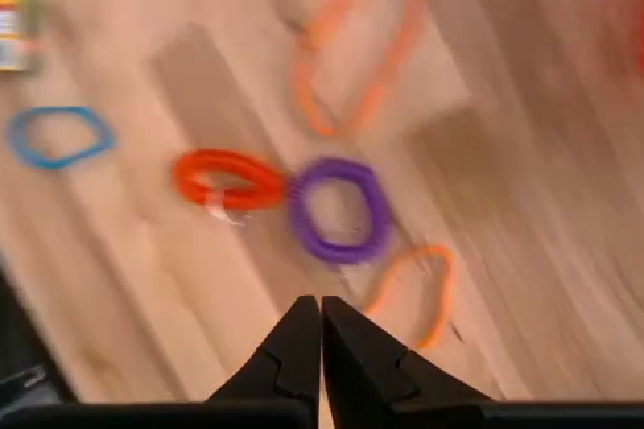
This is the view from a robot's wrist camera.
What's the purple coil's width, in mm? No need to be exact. My estimate is 46 mm.
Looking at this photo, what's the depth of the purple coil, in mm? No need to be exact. The camera is 200 mm from the purple coil.
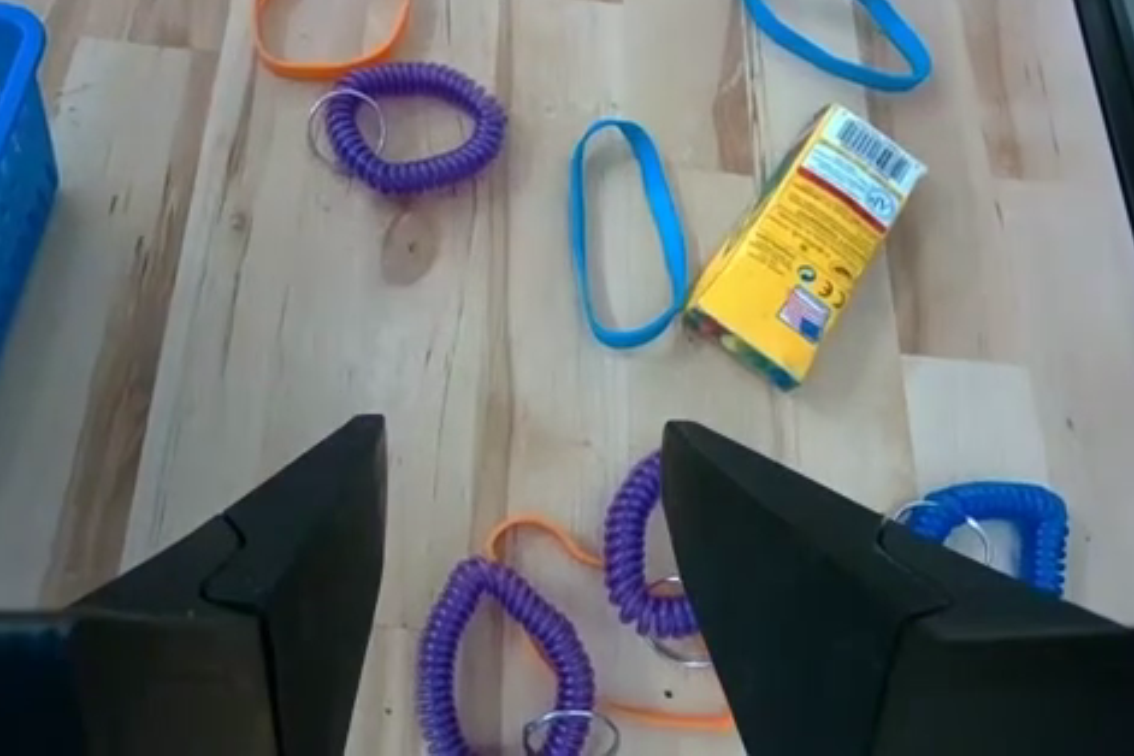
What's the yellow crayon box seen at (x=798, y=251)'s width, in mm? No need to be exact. My estimate is 38 mm.
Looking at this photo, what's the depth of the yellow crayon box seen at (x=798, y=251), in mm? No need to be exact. The camera is 233 mm from the yellow crayon box seen at (x=798, y=251).
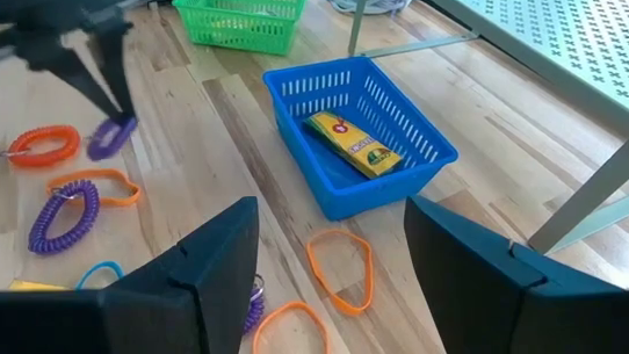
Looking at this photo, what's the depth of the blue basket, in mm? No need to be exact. The camera is 393 mm from the blue basket.
